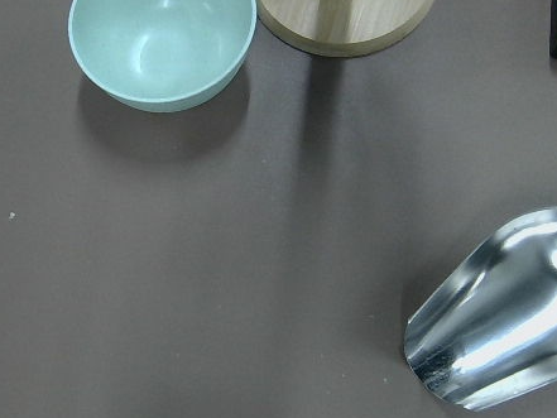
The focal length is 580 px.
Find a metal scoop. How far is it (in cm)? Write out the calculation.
Location: (521, 317)
Endpoints: (488, 239), (548, 382)
Apparent size = sqrt((548 - 488)^2 + (382 - 239)^2) = 155 px
Physical size ≈ 9.3 cm
Distance from the camera = focal length * physical size / apparent size = 580 * 9.3 / 155 = 34.8 cm
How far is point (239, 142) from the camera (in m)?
0.440
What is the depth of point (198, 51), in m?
0.453
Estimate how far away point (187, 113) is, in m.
0.450
